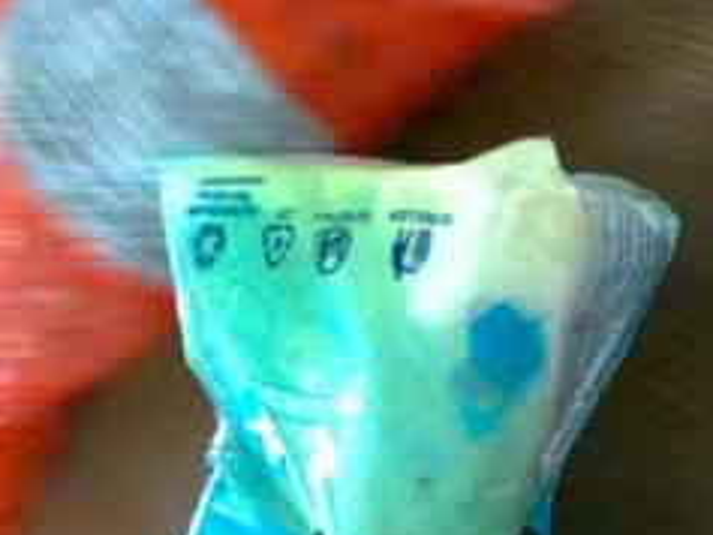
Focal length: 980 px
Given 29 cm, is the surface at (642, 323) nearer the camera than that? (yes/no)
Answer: yes
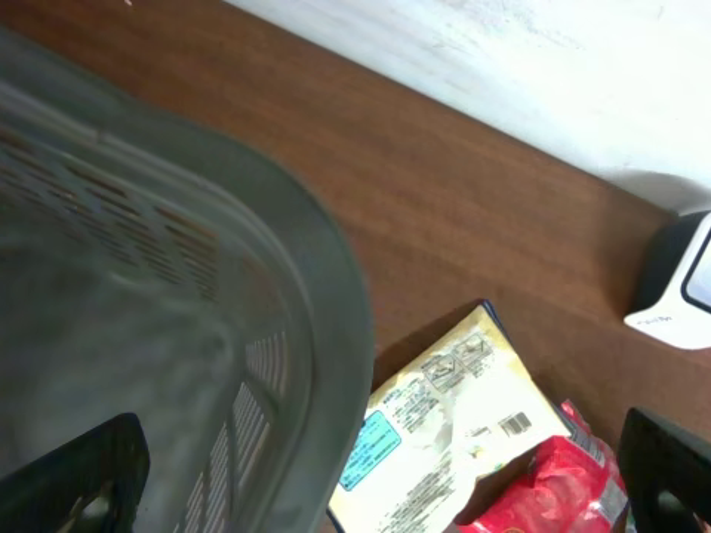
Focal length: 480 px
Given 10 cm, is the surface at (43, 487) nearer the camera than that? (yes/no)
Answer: yes
